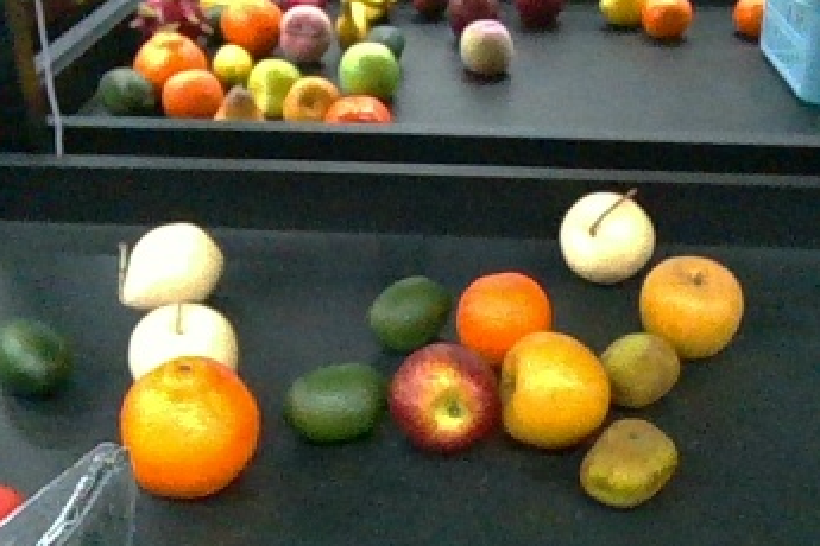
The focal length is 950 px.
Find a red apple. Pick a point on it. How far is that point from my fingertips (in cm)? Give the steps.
Where the fingertips would meet: at (508, 482), depth ≈ 10.0 cm
Red apple: at (443, 390), depth ≈ 69.5 cm
Forward = object depth − fingertip depth = 69.5 − 10.0 = 59.5 cm
Right of the fingertips ≈ -0.2 cm
Down from the fingertips ≈ 6.6 cm
Distance = √(forward² + right² + down²) = √(59.5² + (-0.2)² + 6.6²) = 59.9 cm
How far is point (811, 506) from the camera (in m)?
0.670
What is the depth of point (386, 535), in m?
0.649
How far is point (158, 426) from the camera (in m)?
0.641
